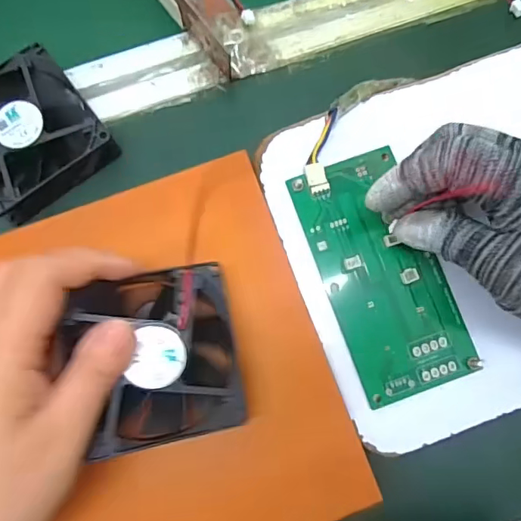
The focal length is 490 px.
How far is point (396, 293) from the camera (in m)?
0.270
